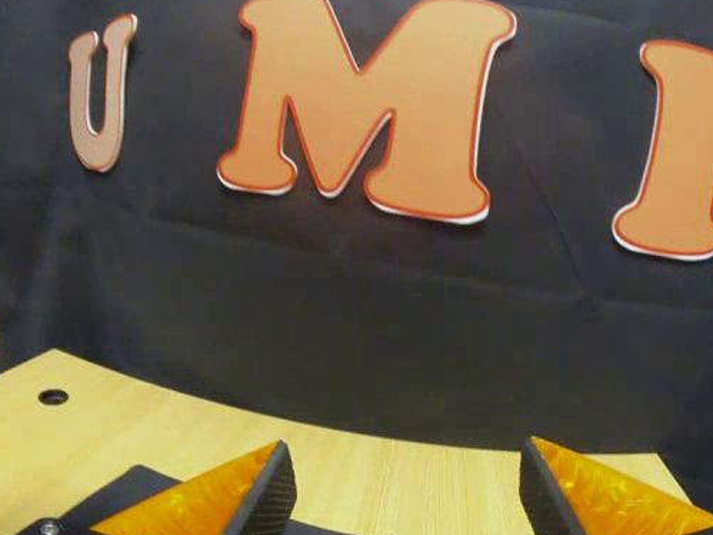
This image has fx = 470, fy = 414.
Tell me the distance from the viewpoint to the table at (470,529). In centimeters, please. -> About 45.8 cm.
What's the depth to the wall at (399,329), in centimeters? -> About 61.4 cm.
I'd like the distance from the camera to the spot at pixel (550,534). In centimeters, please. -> About 9.9 cm.
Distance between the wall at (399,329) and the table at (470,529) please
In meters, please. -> About 0.316 m.
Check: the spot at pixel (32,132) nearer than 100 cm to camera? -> Yes.
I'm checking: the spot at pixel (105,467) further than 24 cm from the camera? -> Yes.
